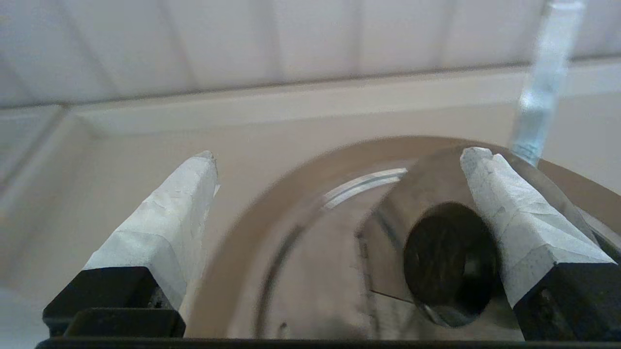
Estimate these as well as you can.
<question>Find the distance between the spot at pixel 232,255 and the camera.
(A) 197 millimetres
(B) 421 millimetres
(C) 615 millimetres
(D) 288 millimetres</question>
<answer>A</answer>
